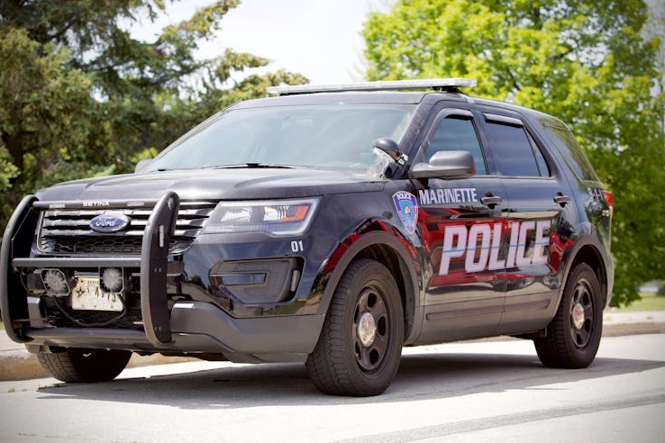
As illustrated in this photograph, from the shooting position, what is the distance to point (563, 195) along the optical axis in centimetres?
904

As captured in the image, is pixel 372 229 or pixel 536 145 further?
pixel 536 145

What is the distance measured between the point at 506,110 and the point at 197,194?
3.56 meters

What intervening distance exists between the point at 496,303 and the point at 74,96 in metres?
15.7

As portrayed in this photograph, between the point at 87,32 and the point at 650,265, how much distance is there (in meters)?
20.8

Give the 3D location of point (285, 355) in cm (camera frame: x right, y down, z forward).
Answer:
(-27, 77, 630)

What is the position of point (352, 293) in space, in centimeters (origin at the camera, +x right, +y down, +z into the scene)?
(12, 42, 646)

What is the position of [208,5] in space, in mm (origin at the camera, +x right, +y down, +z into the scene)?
(-3091, -5384, 27484)

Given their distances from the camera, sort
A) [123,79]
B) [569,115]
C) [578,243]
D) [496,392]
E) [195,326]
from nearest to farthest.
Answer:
[195,326]
[496,392]
[578,243]
[123,79]
[569,115]

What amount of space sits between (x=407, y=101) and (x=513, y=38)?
90.1 feet

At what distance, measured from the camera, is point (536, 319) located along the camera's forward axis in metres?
8.63

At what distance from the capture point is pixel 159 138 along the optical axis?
83.6ft

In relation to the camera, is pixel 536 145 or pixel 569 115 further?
pixel 569 115

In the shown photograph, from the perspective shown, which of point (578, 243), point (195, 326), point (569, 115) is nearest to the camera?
point (195, 326)

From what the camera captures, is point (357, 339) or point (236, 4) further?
point (236, 4)

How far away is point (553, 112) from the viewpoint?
33.0m

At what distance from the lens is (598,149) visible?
3400 cm

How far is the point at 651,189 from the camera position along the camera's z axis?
34.9m

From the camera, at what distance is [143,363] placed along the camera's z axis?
8.95 metres

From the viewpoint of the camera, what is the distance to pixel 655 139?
34750 mm

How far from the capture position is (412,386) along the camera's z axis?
7602 mm

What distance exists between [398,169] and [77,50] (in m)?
19.6

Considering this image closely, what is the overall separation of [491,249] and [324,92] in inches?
71.8
